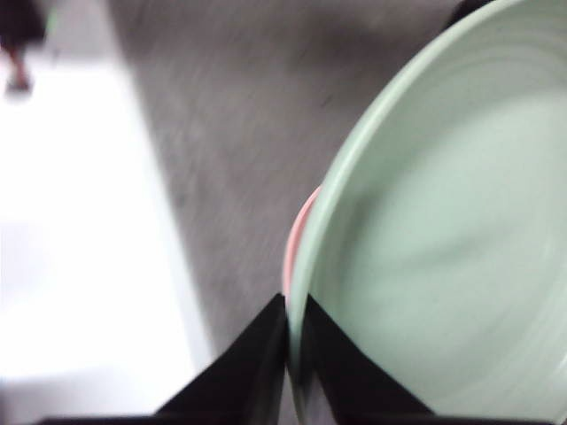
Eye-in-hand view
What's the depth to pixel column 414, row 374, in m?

Approximately 0.158 meters.

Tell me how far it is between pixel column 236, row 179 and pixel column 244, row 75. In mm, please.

About 103 millimeters.

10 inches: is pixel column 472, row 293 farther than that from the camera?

Nope.

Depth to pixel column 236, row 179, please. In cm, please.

It's 30.9 centimeters away.

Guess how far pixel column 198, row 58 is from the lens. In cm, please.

Approximately 34.8 centimeters.

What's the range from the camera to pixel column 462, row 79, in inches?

I'd estimate 4.6 inches.

